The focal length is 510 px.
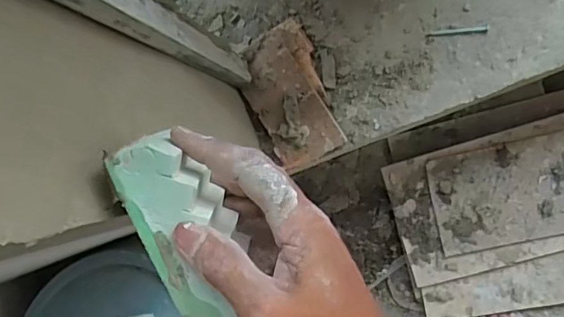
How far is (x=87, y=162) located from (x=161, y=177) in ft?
0.147

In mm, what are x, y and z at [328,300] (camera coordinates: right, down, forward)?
(22, 66, 239)

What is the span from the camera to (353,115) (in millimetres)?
655

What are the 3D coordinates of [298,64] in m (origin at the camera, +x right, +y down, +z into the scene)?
(0.022, -0.122, 0.660)

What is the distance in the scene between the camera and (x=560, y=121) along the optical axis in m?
0.811

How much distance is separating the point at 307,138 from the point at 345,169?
267mm

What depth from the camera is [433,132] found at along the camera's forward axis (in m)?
0.875

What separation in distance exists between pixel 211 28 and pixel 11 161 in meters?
0.505

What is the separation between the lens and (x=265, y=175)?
267 mm

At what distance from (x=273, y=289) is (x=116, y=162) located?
10.4 cm

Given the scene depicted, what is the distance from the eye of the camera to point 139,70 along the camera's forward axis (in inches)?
15.34

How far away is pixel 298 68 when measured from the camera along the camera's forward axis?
2.154ft

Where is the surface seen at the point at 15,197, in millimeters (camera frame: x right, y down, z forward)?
(-112, 16, 214)

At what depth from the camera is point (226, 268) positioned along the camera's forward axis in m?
0.249

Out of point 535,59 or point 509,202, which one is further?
point 509,202

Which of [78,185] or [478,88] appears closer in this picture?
[78,185]

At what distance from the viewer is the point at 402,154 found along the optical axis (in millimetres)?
887

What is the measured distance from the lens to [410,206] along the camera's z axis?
84.9 centimetres

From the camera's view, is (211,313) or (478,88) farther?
(478,88)

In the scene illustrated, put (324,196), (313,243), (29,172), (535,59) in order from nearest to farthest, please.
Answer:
(29,172)
(313,243)
(535,59)
(324,196)

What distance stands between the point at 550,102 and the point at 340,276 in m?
0.729

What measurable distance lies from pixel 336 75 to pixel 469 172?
0.321 metres

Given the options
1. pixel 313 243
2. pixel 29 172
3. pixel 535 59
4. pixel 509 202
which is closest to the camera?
pixel 29 172
